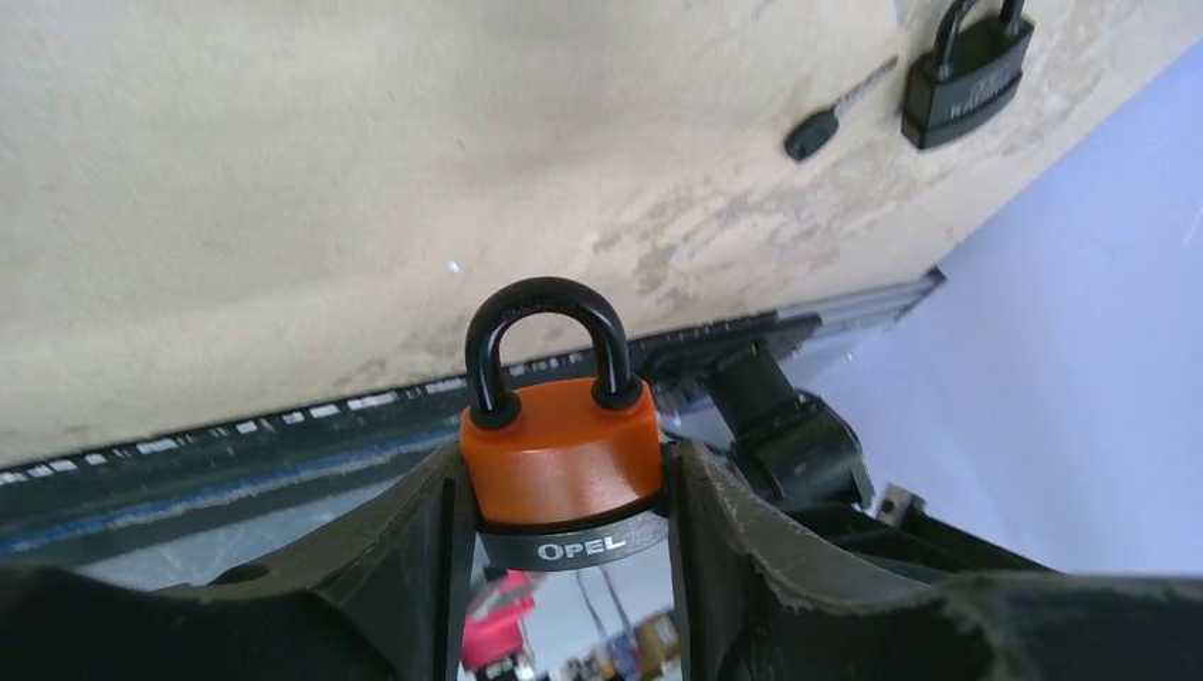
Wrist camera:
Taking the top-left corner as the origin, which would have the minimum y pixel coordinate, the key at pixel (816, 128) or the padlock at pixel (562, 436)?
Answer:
The key
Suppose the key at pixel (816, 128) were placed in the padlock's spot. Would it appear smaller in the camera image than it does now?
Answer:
No
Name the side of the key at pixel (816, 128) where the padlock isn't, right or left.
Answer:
Right
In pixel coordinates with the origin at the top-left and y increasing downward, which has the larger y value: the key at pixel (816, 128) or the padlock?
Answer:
The padlock
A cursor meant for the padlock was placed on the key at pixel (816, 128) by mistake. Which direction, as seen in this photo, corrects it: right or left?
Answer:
Left
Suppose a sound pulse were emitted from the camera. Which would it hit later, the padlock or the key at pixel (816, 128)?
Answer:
The key
